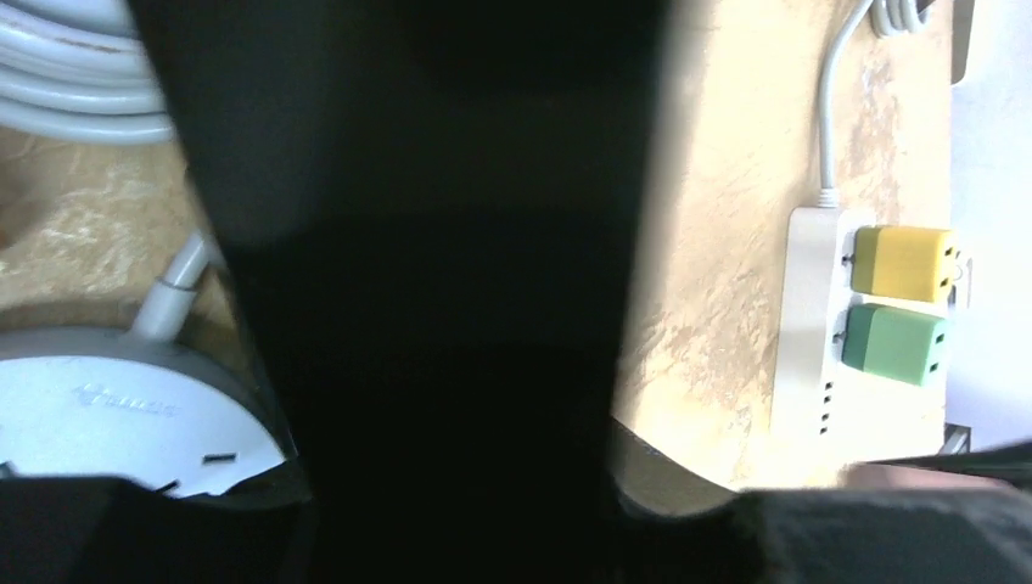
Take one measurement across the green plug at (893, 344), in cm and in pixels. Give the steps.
Actual span ≈ 4.3 cm
Edge pixels: (887, 377), (901, 308)
Apparent span = √((901 - 887)² + (377 - 308)²) = 70 px
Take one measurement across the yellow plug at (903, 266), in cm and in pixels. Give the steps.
Actual span ≈ 4.2 cm
Edge pixels: (900, 298), (909, 226)
Apparent span = √((909 - 900)² + (298 - 226)²) = 73 px
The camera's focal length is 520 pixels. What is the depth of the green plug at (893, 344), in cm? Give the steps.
Distance = focal length × actual span / apparent span = 520 × 4.3 / 70 = 31.9 cm
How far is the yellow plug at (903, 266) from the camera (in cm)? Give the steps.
Distance = focal length × actual span / apparent span = 520 × 4.2 / 73 = 29.9 cm
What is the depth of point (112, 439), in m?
0.12
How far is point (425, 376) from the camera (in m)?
0.07
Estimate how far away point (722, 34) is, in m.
0.27
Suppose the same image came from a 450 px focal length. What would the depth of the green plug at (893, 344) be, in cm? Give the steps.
Distance = focal length × actual span / apparent span = 450 × 4.3 / 70 = 27.6 cm
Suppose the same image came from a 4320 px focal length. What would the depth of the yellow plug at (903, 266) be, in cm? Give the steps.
Distance = focal length × actual span / apparent span = 4320 × 4.2 / 73 = 248.5 cm
